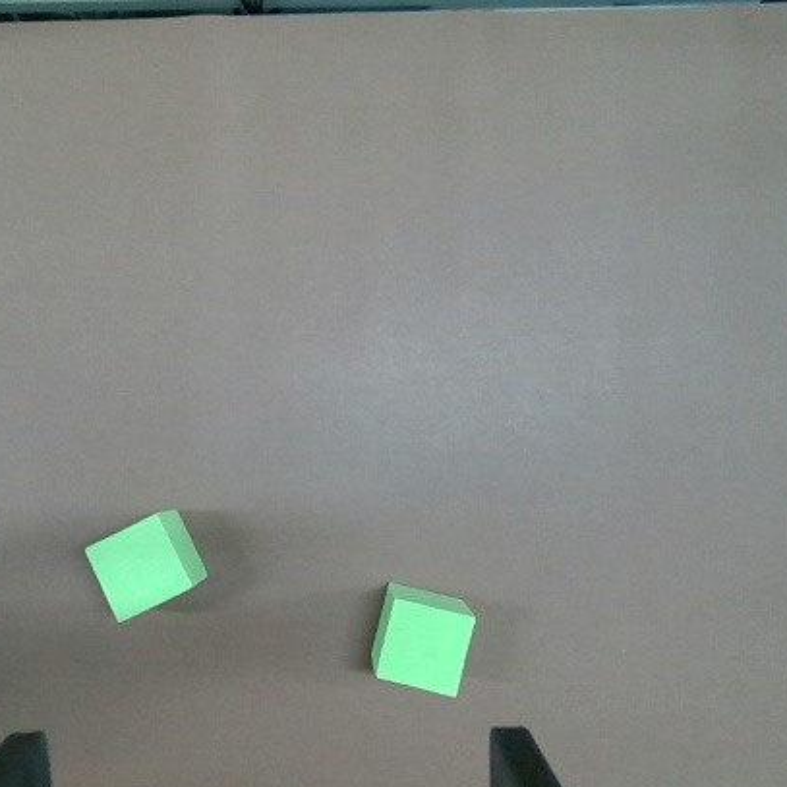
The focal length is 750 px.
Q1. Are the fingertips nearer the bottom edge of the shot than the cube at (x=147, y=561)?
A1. yes

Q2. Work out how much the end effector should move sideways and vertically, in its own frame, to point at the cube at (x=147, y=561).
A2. left: 10.9 cm, down: 4.9 cm

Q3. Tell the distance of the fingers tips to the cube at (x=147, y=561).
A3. about 38.2 cm

